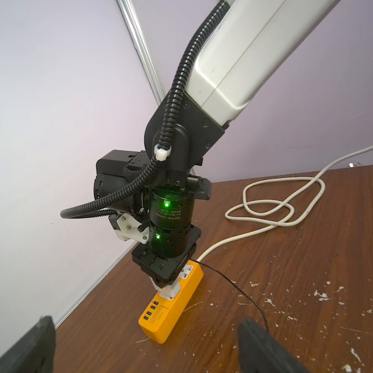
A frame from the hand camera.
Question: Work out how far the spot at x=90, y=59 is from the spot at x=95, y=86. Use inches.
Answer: ~2.7 in

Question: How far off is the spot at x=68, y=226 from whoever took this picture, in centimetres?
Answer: ~50.3 cm

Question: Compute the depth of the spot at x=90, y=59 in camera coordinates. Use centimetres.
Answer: ~57.5 cm

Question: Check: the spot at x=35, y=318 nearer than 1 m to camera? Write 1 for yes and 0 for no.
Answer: 1

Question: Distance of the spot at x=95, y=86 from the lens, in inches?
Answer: ~23.0 in

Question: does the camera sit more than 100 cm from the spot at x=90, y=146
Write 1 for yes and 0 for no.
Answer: 0

